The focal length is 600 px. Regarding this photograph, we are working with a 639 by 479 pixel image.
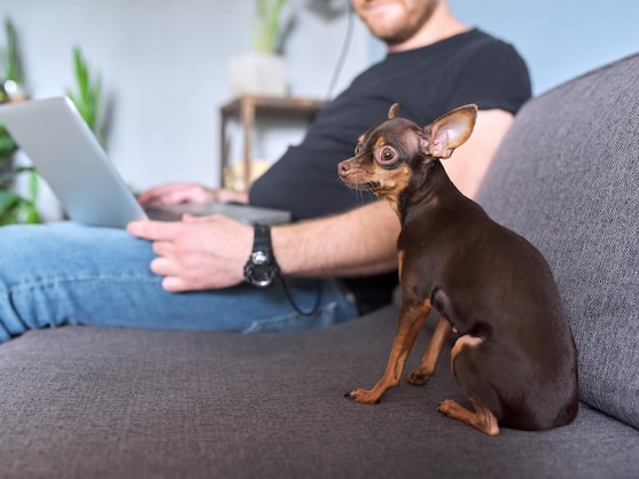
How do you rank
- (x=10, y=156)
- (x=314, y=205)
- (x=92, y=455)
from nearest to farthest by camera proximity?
(x=92, y=455), (x=314, y=205), (x=10, y=156)

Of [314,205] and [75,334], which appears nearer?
[75,334]

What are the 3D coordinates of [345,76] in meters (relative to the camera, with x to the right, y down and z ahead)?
(0.14, -0.88, 3.23)

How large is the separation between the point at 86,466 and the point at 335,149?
860mm

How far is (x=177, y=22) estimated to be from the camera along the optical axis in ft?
10.1

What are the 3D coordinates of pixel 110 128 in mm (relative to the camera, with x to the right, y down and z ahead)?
(-1084, -575, 3078)

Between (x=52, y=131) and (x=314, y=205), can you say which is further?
(x=314, y=205)

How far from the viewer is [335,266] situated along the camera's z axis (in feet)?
3.48

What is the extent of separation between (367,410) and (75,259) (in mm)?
645

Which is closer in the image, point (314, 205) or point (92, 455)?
point (92, 455)

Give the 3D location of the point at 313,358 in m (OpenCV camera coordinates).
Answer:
(-0.01, 0.18, 0.90)

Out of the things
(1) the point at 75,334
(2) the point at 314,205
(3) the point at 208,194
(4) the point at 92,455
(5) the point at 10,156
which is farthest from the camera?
(5) the point at 10,156

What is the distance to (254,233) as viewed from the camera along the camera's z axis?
102cm

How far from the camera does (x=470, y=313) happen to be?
0.58 m

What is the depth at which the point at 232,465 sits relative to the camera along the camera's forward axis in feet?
1.70

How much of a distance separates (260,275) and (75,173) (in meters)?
0.42

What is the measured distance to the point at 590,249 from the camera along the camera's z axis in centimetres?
71

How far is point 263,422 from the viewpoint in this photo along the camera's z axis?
2.03 ft

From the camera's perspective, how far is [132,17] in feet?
9.92

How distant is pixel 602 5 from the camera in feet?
4.26

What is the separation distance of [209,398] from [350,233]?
0.44 metres

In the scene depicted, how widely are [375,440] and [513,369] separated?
0.15m

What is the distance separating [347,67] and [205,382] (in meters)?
2.73
